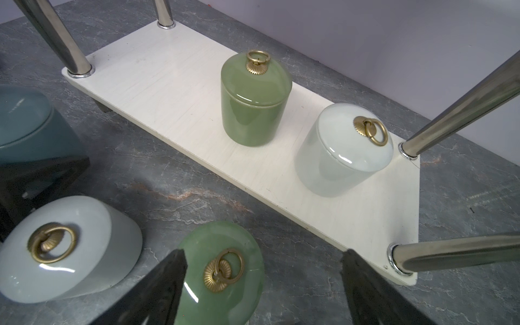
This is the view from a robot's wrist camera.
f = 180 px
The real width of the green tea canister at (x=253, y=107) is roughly 7.0 centimeters.
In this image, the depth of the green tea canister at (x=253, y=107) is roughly 17.7 centimeters.
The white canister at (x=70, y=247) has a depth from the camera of 13.8 centimeters.
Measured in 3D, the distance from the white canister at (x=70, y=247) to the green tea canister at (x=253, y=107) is 18.0 centimeters.
